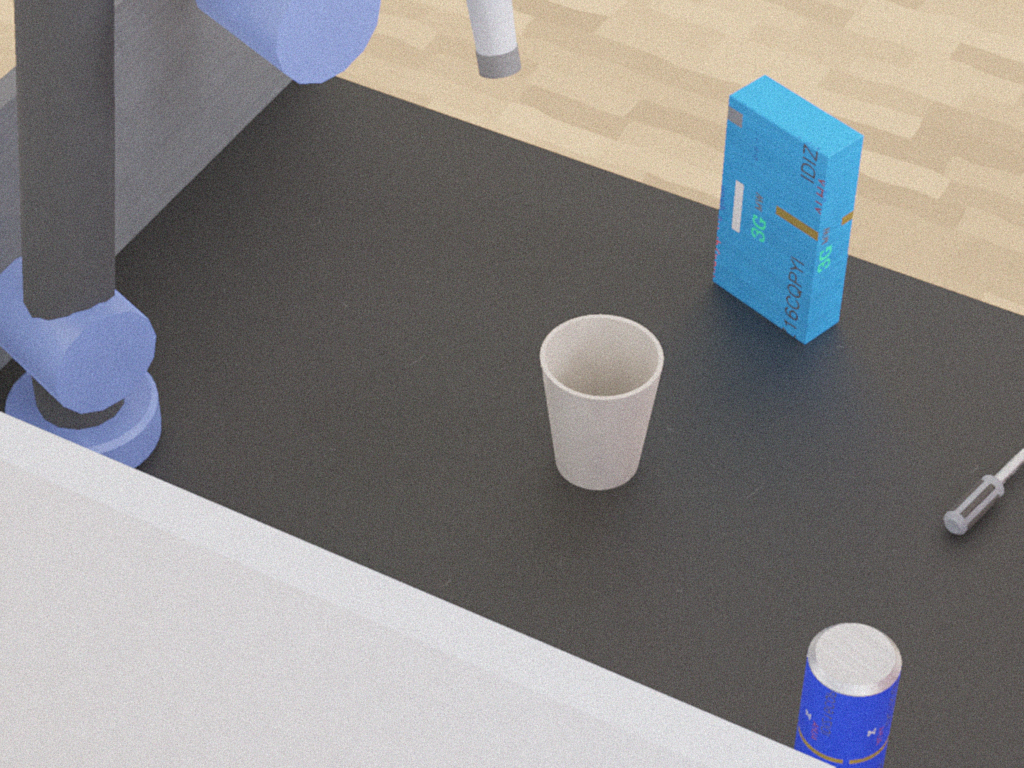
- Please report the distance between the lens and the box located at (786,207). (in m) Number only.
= 1.71
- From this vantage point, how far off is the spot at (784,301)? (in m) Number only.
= 1.76
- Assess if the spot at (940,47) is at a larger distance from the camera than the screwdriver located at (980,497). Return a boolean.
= True
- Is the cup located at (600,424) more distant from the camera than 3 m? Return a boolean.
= False
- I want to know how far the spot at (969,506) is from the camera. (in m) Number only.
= 1.63
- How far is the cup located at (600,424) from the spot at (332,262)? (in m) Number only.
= 0.31
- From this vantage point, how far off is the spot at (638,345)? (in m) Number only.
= 1.65
